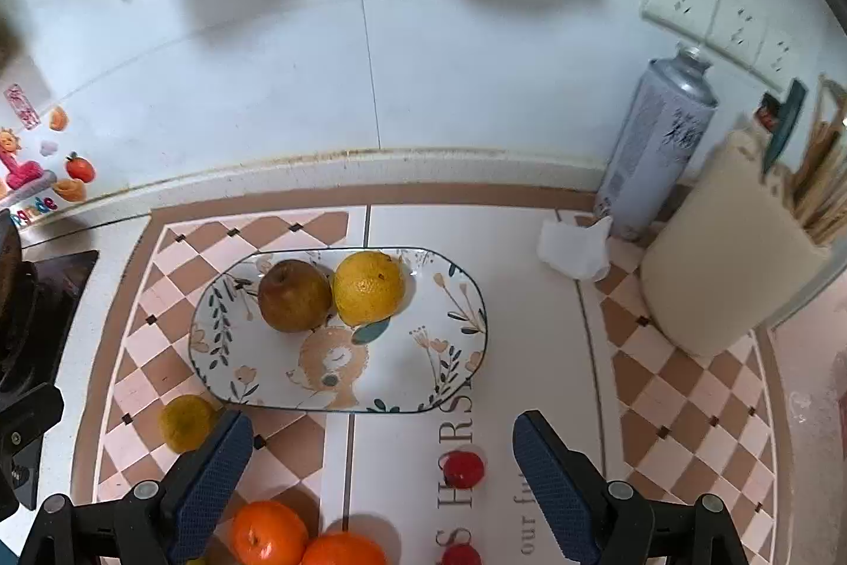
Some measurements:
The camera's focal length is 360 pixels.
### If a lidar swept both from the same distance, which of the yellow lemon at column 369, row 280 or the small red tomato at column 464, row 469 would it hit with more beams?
The yellow lemon

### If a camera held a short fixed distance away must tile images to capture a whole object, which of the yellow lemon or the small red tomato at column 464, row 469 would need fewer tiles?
The small red tomato

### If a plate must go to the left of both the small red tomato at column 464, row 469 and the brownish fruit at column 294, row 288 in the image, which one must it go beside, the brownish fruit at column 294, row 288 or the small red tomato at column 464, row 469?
The brownish fruit

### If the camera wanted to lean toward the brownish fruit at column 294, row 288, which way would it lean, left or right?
Left

